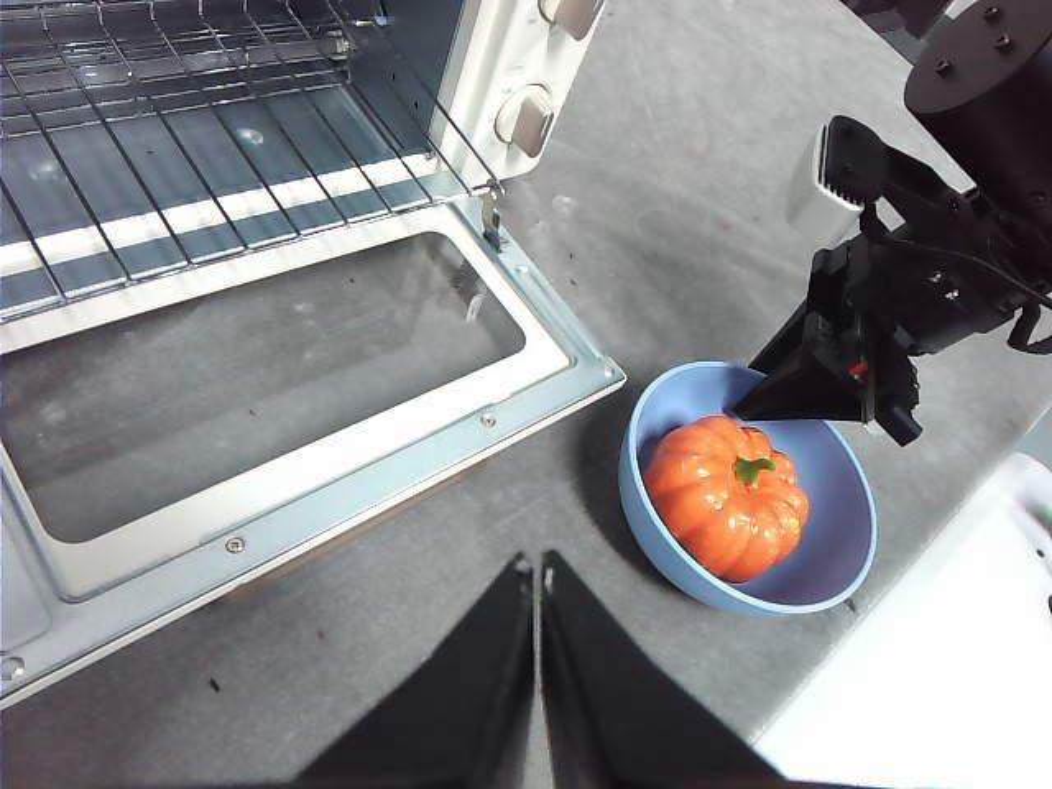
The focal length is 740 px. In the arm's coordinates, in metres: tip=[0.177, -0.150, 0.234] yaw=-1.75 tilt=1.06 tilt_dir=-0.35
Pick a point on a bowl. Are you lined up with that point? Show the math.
Bowl: pixel (839, 544)
Where the gripper would land if lowered straight down: below the image
Offset right in the image ≈ 0.214 m
Offset up in the image ≈ 0.126 m
Image right, in the arm's axes = (cos(yaw), sin(yaw)) = (cos(-1.75), sin(-1.75)) = (-0.178, -0.984)
Image up, in the arm's axes = (-sin(yaw), cos(yaw)) = (0.984, -0.178)
Move = offset right * image right + offset up * image up = 0.214 * (-0.178, -0.984) + 0.126 * (0.984, -0.178) = (0.086, -0.233) m
Goal = tip + move = (0.177, -0.150) + (0.086, -0.233) = (0.263, -0.383) m
Length of the move = sqrt(0.086^2 + (-0.233)^2) = 0.248 m
Lined up (within 0.02 m)? 0.248 >= 0.02, so no
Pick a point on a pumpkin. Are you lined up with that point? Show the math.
Pumpkin: pixel (724, 495)
Where the gripper would land if lowered straight down: below the image
Offset right in the image ≈ 0.138 m
Offset up in the image ≈ 0.130 m
Image right, in the arm's axes = (cos(yaw), sin(yaw)) = (cos(-1.75), sin(-1.75)) = (-0.178, -0.984)
Image up, in the arm's axes = (-sin(yaw), cos(yaw)) = (0.984, -0.178)
Move = offset right * image right + offset up * image up = 0.138 * (-0.178, -0.984) + 0.130 * (0.984, -0.178) = (0.103, -0.159) m
Goal = tip + move = (0.177, -0.150) + (0.103, -0.159) = (0.280, -0.309) m
Length of the move = sqrt(0.103^2 + (-0.159)^2) = 0.189 m
Lined up (within 0.02 m)? 0.189 >= 0.02, so no
